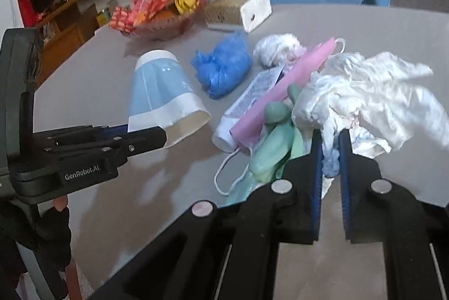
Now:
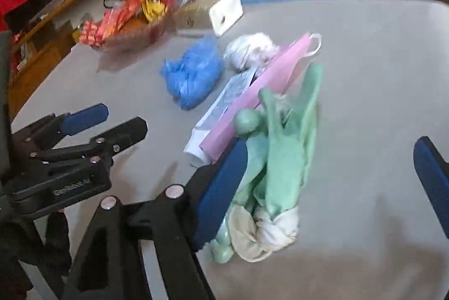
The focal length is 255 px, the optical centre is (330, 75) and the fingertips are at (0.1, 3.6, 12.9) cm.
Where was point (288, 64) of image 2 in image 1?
[314, 64]
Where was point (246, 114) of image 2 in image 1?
[276, 106]
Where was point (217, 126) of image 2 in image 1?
[246, 116]
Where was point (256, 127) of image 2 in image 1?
[283, 118]
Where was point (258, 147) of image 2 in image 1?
[284, 135]
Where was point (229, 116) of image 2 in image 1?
[259, 108]
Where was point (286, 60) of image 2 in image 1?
[313, 60]
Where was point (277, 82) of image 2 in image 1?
[304, 80]
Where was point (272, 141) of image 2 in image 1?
[297, 131]
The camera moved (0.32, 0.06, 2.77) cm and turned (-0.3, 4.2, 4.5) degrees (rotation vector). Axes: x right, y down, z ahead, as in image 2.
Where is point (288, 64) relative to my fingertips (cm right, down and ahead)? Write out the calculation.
In image 1: (314, 64)
Lens distortion: small
With the camera's turn undone = (314, 64) rotated by (0.3, -4.2, -4.5) degrees = (294, 65)
Disparity in x = 294 − 288 = 6 px, too small to triangulate
Depth by eye ≈ 25.9 cm
Right of the camera = (x − centre x) × depth ÷ focal length = (288 − 330) × 25.9 ÷ 255 = -4.3 cm
Down from the camera = (y − centre y) × depth ÷ focal length = (64 − 75) × 25.9 ÷ 255 = -1.1 cm
From the fingertips = (right, down, depth) − fingertips = (-4.3, -1.1, 25.9) − (0.1, 3.6, 12.9) = (-4.4, -4.7, 13.0) cm
Is that point where the fingertips would close? no
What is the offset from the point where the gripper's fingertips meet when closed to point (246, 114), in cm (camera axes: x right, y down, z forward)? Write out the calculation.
In image 1: (276, 106)
Lens distortion: too large to triangulate
Depth by eye ≈ 16.7 cm
Right of the camera ≈ -5.8 cm
Down from the camera ≈ 2.7 cm
From the fingertips = (right, down, depth) − fingertips = (-5.8, 2.7, 16.7) − (0.1, 3.6, 12.9) = (-5.9, -0.9, 3.8) cm
Is that point where the fingertips would close? no
